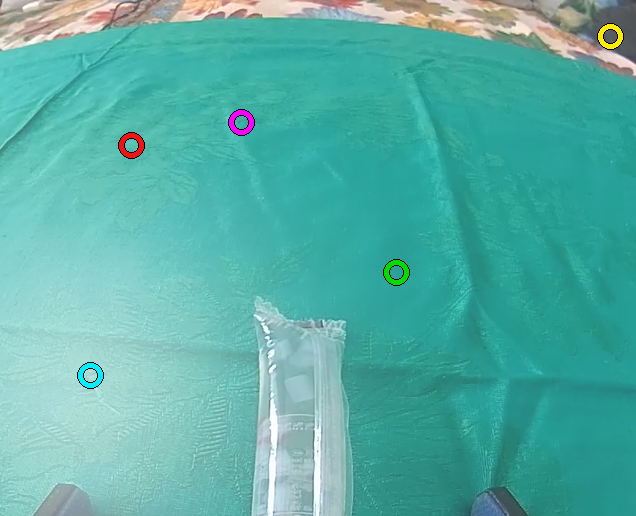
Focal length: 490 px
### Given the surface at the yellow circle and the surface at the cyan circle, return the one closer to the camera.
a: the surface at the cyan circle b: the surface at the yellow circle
a

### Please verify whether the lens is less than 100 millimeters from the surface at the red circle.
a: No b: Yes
a

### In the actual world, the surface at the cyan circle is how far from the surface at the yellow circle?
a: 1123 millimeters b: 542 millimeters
a

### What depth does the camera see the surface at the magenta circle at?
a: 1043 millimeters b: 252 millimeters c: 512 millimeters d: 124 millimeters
b

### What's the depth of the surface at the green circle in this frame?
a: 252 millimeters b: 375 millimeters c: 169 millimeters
c

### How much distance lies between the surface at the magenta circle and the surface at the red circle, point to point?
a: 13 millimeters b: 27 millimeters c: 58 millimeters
c

